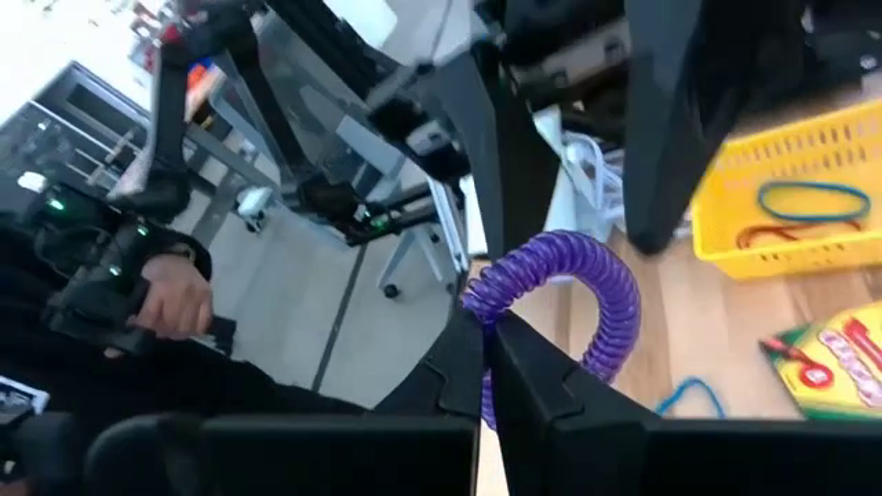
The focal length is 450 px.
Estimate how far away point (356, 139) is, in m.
1.52
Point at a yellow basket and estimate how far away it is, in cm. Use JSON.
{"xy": [824, 149], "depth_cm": 34.9}
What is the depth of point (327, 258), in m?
2.71
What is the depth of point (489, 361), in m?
0.09
